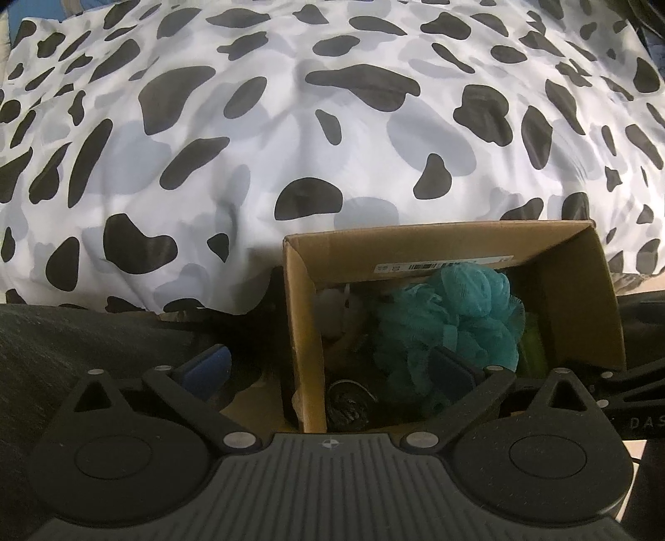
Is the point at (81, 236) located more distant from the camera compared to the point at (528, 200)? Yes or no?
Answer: No.
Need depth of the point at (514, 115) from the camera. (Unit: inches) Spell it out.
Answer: Nine inches.
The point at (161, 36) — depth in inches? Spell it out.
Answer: Eleven inches.
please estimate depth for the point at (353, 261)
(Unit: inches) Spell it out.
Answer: Nine inches.
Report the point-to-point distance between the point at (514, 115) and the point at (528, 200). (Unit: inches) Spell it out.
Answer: Three inches.
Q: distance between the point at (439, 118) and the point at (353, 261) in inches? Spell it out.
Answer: Six inches.
